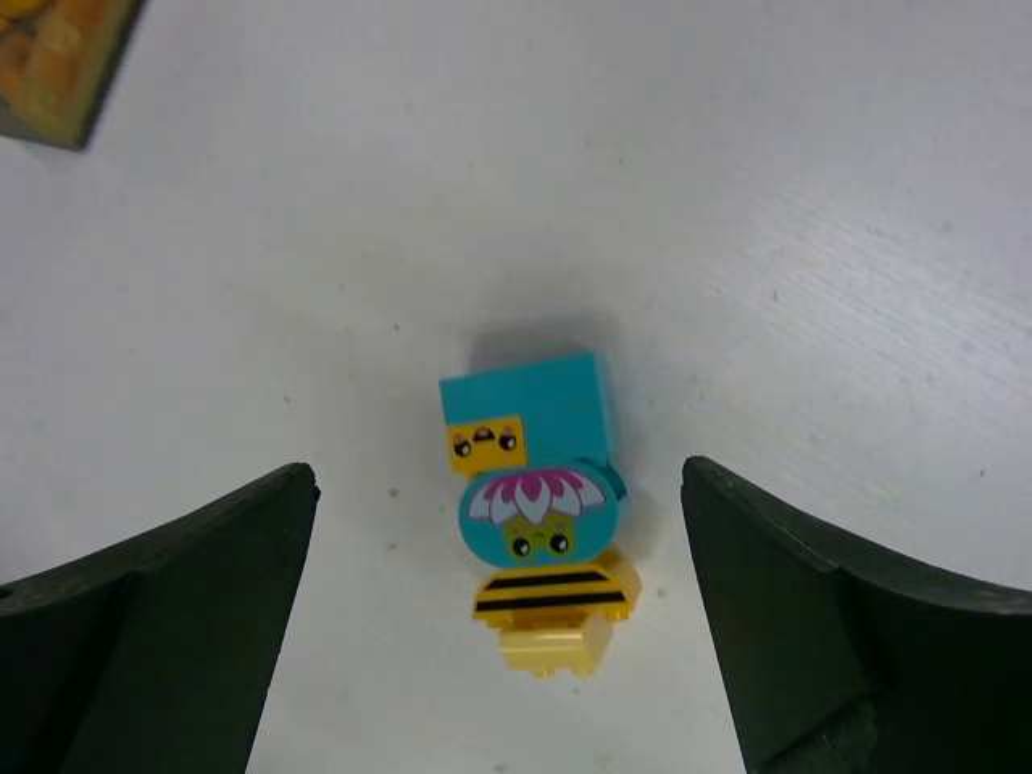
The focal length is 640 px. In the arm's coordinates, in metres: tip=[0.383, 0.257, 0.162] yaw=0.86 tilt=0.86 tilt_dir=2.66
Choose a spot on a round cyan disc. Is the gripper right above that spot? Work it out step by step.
Round cyan disc: pixel (532, 513)
Spot straight below the gripper: (572, 431)
Offset right in the image ≈ -0.015 m
Offset up in the image ≈ -0.031 m
Image right, in the arm's axes = (cos(yaw), sin(yaw)) = (cos(0.86), sin(0.86)) = (0.652, 0.758)
Image up, in the arm's axes = (-sin(yaw), cos(yaw)) = (-0.758, 0.652)
Move = offset right * image right + offset up * image up = -0.015 * (0.652, 0.758) + (-0.031) * (-0.758, 0.652) = (0.014, -0.032) m
Goal = tip + move = (0.383, 0.257) + (0.014, -0.032) = (0.397, 0.225) m
Length of the move = sqrt(0.014^2 + (-0.032)^2) = 0.035 m
Lined up (within 0.02 m)? 0.035 >= 0.02, so no
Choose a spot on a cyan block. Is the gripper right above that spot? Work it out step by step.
Cyan block: pixel (540, 395)
Spot straight below the gripper: (572, 431)
Offset right in the image ≈ -0.013 m
Offset up in the image ≈ 0.013 m
Image right, in the arm's axes = (cos(yaw), sin(yaw)) = (cos(0.86), sin(0.86)) = (0.652, 0.758)
Image up, in the arm's axes = (-sin(yaw), cos(yaw)) = (-0.758, 0.652)
Move = offset right * image right + offset up * image up = -0.013 * (0.652, 0.758) + 0.013 * (-0.758, 0.652) = (-0.018, -0.001) m
Goal = tip + move = (0.383, 0.257) + (-0.018, -0.001) = (0.365, 0.256) m
Length of the move = sqrt((-0.018)^2 + (-0.001)^2) = 0.018 m
Lined up (within 0.02 m)? 0.018 < 0.02, so yes
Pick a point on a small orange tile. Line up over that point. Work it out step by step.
Small orange tile: pixel (481, 439)
Spot straight below the gripper: (572, 431)
Offset right in the image ≈ -0.036 m
Offset up in the image ≈ -0.004 m
Image right, in the arm's axes = (cos(yaw), sin(yaw)) = (cos(0.86), sin(0.86)) = (0.652, 0.758)
Image up, in the arm's axes = (-sin(yaw), cos(yaw)) = (-0.758, 0.652)
Move = offset right * image right + offset up * image up = -0.036 * (0.652, 0.758) + (-0.004) * (-0.758, 0.652) = (-0.020, -0.030) m
Goal = tip + move = (0.383, 0.257) + (-0.020, -0.030) = (0.363, 0.227) m
Length of the move = sqrt((-0.020)^2 + (-0.030)^2) = 0.036 m
Lined up before moving (within 0.02 m)? 0.036 >= 0.02, so no
